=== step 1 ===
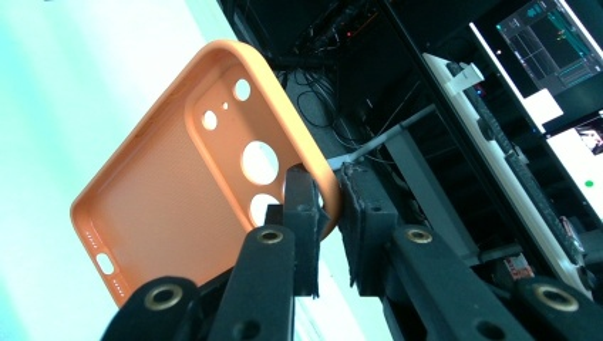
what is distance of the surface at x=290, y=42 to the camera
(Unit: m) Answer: 1.68 m
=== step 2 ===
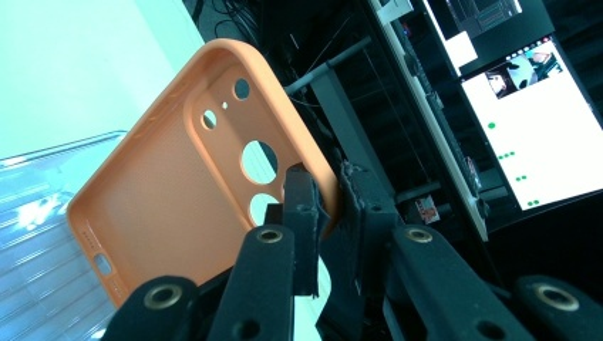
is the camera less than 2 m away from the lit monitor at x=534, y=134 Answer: Yes
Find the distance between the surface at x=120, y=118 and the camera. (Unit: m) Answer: 0.23 m
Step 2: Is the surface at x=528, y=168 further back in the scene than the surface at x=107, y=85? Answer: Yes
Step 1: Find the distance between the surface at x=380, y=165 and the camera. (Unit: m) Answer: 1.96 m
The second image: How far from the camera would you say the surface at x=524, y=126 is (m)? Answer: 1.21 m
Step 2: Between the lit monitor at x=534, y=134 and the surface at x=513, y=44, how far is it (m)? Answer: 0.36 m
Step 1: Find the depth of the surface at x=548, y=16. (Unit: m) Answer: 1.19 m
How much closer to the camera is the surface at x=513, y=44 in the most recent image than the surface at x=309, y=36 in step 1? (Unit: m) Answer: 0.56 m
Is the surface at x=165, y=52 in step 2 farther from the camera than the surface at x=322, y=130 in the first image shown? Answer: No
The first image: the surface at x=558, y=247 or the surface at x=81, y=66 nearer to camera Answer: The surface at x=81, y=66
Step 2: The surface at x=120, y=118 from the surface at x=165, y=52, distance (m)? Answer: 0.12 m
